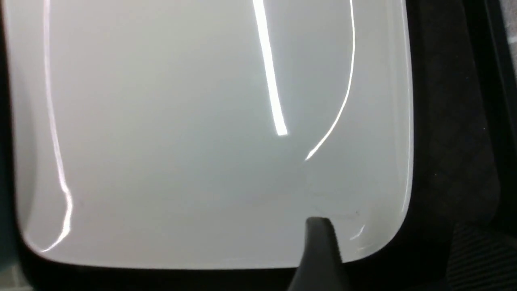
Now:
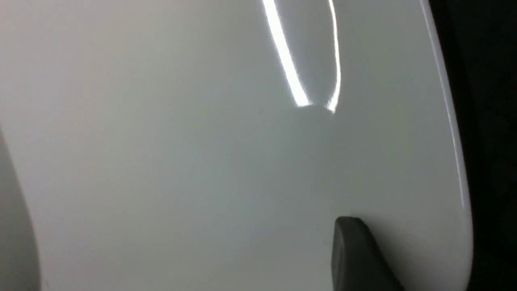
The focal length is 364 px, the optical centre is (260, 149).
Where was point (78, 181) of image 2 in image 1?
[112, 142]
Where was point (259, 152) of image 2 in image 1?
[243, 126]
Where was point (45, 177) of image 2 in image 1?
[86, 139]
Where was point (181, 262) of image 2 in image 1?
[182, 201]
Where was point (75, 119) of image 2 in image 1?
[116, 98]
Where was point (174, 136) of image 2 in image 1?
[187, 114]
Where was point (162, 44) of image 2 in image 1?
[186, 53]
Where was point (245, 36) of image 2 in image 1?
[240, 53]
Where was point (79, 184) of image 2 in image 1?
[112, 145]
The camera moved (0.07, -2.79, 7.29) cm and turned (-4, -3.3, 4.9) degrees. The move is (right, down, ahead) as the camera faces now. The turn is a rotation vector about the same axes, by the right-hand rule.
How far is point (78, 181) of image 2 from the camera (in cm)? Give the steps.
Match in image 1: (112, 142)
Lens distortion: small
Corrected for the turn = (112, 142) rotated by (4, 3.3, -4.9) degrees = (134, 129)
Shift in x = 134 - 78 = 56 px
Pixels from centre = 134 - 260 = -126 px
Depth = (focal length * move right - pixels from centre * move ahead) / shift = (364 * 0.07 - (-126) * 7.29) / 56 = (25.48 - (-918.54)) / 56 = 944.02 / 56 = 16.9 cm
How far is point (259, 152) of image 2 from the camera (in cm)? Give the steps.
Match in image 1: (243, 126)
Lens distortion: small
Corrected for the turn = (243, 126) rotated by (4, 3.3, -4.9) degrees = (261, 101)
Shift in y = 101 - 152 = -51 px
Pixels from centre = 101 - 149 = -48 px
Depth = (focal length * move down - pixels from centre * move ahead) / shift = (364 * (-2.79) - (-48) * 7.29) / (-51) = (-1015.56 - (-349.92)) / (-51) = -665.64 / (-51) = 13.1 cm
